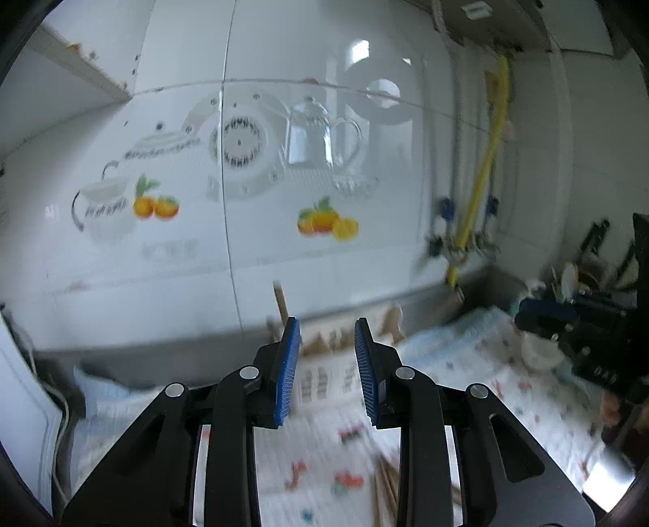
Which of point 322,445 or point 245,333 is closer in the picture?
point 322,445

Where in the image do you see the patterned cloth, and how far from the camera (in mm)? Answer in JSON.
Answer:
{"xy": [308, 458], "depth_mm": 264}

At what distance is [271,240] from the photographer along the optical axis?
339 mm

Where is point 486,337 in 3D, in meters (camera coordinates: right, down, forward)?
(0.373, 0.177, 0.479)

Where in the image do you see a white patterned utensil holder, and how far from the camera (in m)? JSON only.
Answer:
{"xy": [325, 375], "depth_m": 0.298}

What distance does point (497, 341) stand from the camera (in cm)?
46.5

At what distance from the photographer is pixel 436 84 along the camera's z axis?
1.140 feet

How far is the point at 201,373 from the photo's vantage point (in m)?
0.338

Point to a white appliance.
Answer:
(24, 405)

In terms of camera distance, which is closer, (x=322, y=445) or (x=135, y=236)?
(x=135, y=236)

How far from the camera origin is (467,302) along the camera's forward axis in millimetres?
572

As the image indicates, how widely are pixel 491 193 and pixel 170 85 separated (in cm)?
60.7

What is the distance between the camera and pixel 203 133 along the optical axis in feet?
0.821

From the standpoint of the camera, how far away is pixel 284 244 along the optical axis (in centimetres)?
34.9

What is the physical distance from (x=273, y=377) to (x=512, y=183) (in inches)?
27.05

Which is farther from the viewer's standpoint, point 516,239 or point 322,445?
point 516,239

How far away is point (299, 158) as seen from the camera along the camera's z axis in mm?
313

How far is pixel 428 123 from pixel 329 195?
234 millimetres

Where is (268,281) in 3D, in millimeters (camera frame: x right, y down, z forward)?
(-86, 29, 359)

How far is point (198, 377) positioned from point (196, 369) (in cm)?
1.7
